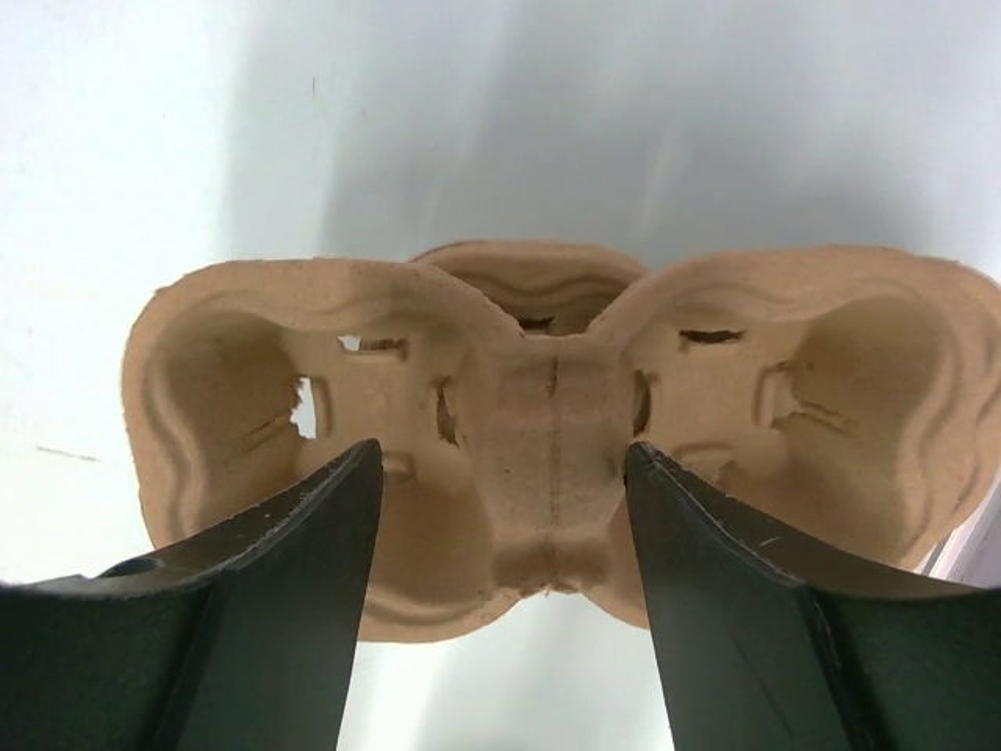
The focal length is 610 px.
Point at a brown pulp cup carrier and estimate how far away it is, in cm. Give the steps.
Position in the image: (821, 382)
Edge pixels: (554, 244), (579, 590)
Size in the image = sqrt((579 - 554)^2 + (590 - 244)^2) = 347 px
Actual size ≈ 9.8 cm
Distance from the camera = focal length * actual size / size in the image = 610 * 9.8 / 347 = 17.2 cm
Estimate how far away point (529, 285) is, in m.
0.185
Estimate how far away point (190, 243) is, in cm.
23.4
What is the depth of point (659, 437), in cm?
19.6
